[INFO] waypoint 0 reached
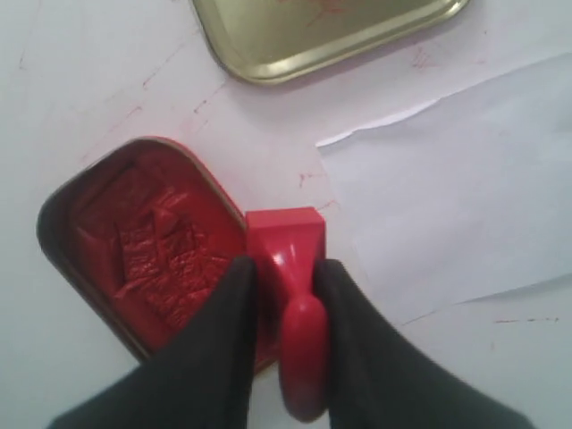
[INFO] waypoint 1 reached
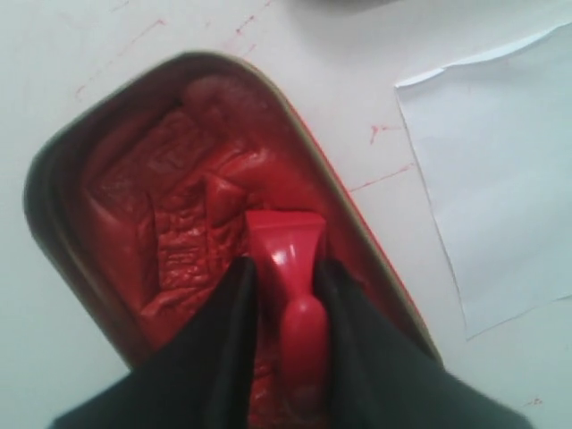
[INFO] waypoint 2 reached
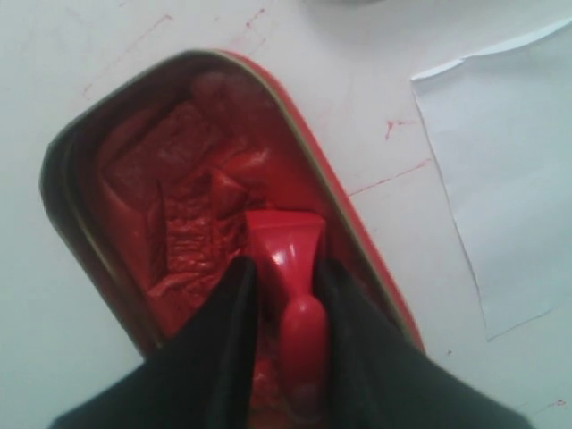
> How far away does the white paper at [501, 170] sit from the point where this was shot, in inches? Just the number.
7.2
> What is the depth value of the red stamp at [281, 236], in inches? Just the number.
4.4
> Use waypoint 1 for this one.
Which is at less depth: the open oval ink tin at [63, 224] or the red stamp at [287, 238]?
red stamp
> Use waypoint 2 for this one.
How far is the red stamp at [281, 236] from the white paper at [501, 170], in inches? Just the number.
4.6
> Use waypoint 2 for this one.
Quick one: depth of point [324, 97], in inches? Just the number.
6.7
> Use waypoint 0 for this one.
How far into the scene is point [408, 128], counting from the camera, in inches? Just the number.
9.1
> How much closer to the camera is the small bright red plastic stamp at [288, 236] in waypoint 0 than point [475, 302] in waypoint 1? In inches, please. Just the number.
3.2
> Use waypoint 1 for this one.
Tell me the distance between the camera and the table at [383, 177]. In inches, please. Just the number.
7.2
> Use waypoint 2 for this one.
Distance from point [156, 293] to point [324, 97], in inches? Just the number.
3.7
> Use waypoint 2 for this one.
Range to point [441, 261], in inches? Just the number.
7.4
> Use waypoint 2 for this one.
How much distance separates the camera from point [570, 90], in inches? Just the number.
7.1
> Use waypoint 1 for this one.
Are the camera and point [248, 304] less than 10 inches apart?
Yes
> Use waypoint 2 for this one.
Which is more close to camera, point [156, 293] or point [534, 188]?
point [156, 293]
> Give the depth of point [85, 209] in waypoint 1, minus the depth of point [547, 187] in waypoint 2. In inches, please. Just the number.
-1.3
